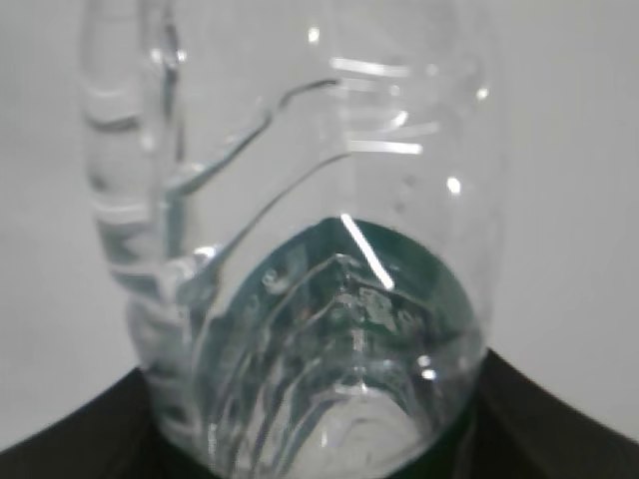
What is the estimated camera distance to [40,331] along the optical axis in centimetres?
21.5

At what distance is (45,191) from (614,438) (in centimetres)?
22.1

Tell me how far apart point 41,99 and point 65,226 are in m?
0.056

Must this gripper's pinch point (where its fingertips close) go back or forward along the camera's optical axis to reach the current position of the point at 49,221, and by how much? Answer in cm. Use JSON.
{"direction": "forward", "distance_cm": 9.5}

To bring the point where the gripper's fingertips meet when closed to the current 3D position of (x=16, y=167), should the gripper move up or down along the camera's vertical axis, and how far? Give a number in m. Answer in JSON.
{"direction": "up", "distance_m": 0.047}

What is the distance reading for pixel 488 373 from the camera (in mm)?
87

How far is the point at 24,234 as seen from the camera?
0.671 ft

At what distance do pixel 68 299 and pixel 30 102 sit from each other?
89 millimetres

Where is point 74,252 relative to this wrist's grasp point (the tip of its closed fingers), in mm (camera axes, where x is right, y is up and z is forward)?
(-114, 11, 109)

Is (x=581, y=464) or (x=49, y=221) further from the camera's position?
(x=49, y=221)

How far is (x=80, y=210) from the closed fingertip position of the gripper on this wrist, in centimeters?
16.2

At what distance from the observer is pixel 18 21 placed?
19.3cm

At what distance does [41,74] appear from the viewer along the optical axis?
0.206 metres

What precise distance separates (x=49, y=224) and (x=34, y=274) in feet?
0.075

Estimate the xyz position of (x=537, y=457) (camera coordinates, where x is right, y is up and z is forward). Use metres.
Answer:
(0.027, -0.029, 0.062)

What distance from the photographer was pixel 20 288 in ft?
0.672

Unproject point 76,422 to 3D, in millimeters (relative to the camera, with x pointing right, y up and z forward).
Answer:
(-35, -29, 71)

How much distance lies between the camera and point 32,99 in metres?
0.203

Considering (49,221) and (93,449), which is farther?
(49,221)

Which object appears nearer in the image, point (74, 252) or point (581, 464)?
point (581, 464)

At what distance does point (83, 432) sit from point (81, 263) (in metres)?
0.185

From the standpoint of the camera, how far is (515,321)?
12.03 inches

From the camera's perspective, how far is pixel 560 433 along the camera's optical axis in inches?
2.67

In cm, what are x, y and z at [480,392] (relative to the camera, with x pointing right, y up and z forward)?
(2.6, -2.8, 8.2)

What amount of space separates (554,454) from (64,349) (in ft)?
0.738
